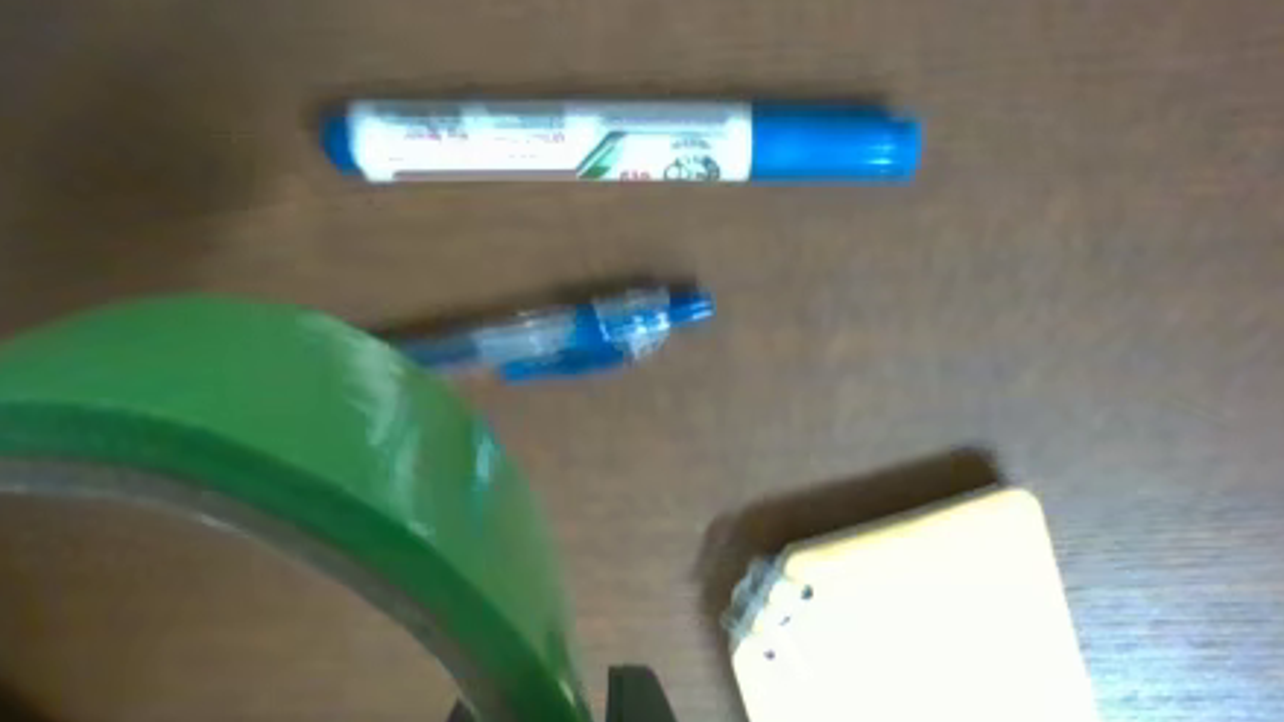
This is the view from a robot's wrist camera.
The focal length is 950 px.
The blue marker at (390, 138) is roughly 0.018 m across.
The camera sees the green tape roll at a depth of 0.076 m.
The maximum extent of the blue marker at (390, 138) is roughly 0.142 m.
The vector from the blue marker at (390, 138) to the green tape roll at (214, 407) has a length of 0.162 m.
